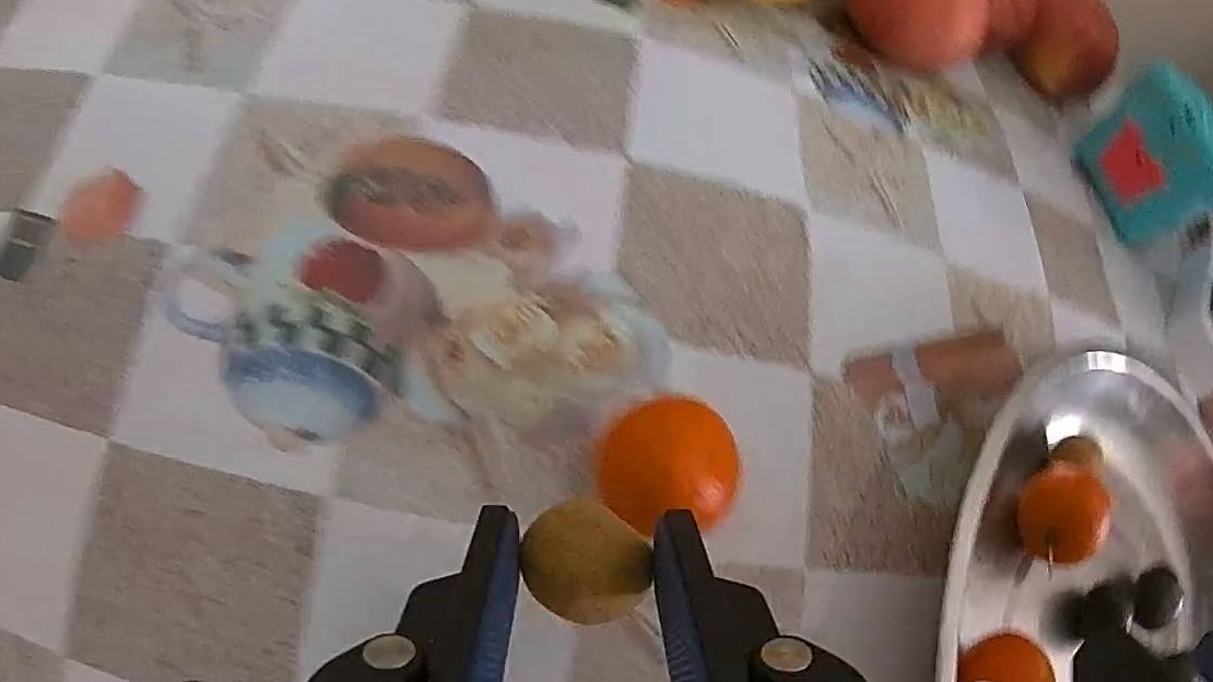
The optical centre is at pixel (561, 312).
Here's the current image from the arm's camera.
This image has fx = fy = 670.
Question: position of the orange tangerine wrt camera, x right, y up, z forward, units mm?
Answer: (20, -25, 150)

